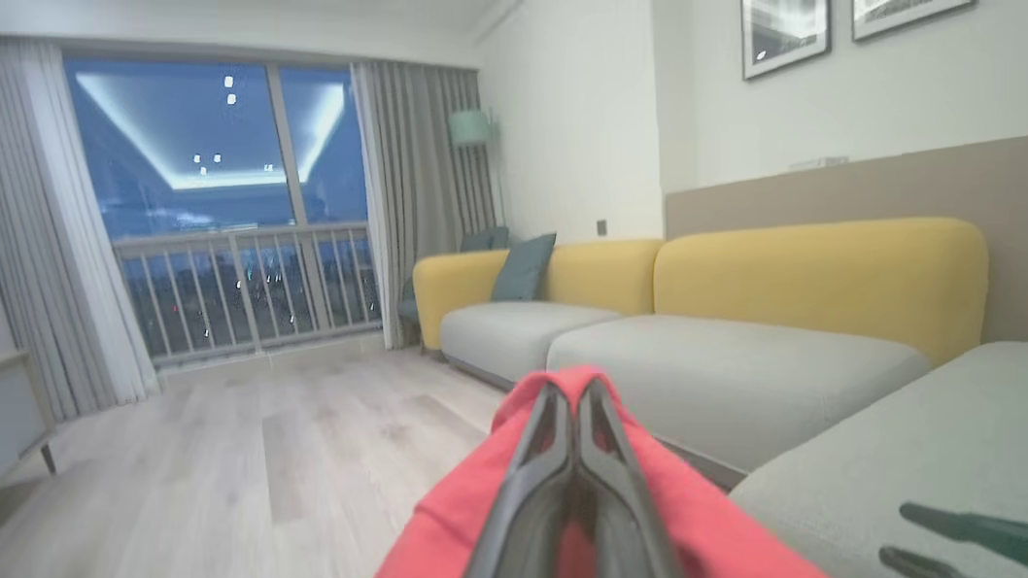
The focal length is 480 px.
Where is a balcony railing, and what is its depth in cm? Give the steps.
Pixel: (252, 289)
Edges: (239, 230), (257, 350)
Size in the image = √((257 − 239)² + (350 − 230)²) = 121 px
Actual size ≈ 88.4 cm
Depth = focal length × actual size ÷ size in the image = 480 × 88.4 ÷ 121 = 350.7 cm
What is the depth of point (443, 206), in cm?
390.3
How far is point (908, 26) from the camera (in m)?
1.750
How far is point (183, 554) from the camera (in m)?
1.236
